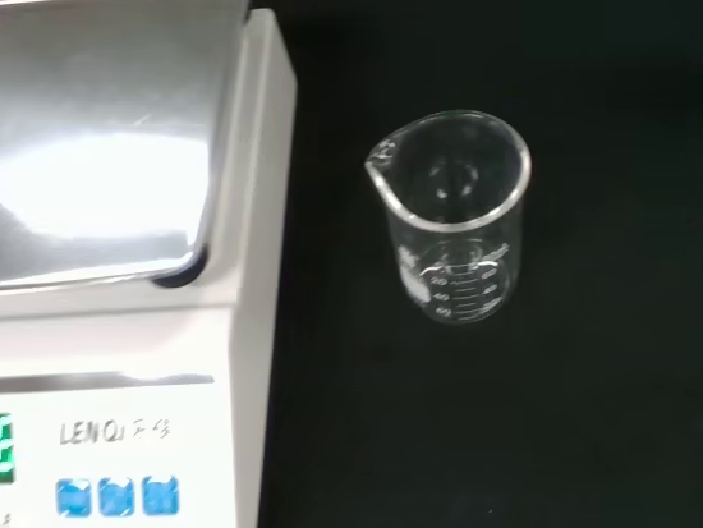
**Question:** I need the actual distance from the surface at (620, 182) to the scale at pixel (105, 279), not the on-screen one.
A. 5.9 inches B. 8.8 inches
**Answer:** B.

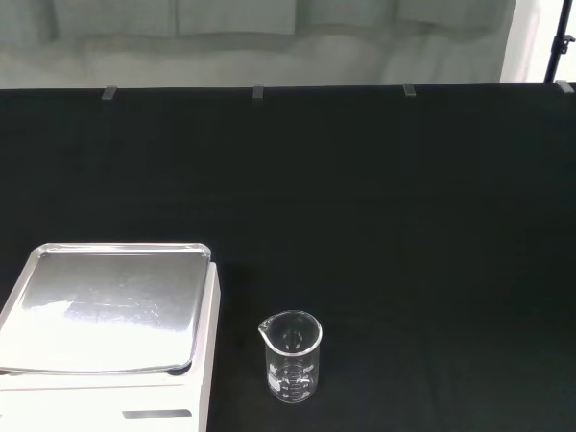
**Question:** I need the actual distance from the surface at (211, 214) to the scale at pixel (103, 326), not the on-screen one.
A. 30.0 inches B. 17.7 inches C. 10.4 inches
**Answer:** C.

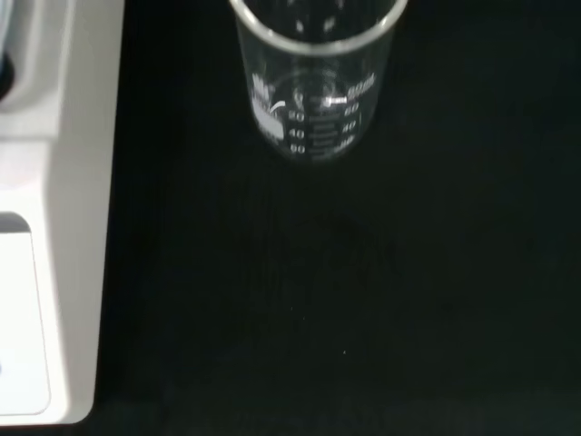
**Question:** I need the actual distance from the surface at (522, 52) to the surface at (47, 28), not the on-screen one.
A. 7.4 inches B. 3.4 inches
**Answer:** A.

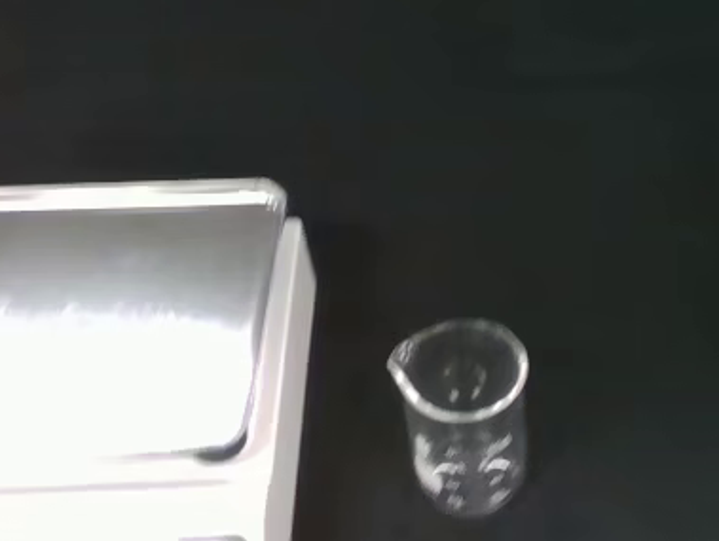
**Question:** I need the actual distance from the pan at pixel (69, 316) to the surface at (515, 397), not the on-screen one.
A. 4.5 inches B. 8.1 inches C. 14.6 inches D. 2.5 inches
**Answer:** B.

